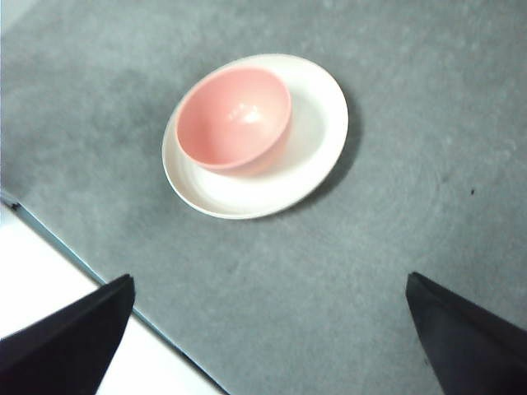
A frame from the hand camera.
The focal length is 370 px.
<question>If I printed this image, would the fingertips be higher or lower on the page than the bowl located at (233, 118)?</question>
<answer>lower</answer>
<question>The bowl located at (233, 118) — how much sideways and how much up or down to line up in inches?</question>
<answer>left by 1.6 / up by 0.2</answer>
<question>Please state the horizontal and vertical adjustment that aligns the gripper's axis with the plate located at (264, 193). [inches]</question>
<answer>left by 0.2 / down by 2.3</answer>
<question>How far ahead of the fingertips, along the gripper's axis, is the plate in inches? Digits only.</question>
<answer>9.4</answer>
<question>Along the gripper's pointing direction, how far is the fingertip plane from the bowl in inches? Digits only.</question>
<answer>12.0</answer>
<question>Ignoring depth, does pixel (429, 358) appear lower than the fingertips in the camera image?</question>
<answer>yes</answer>
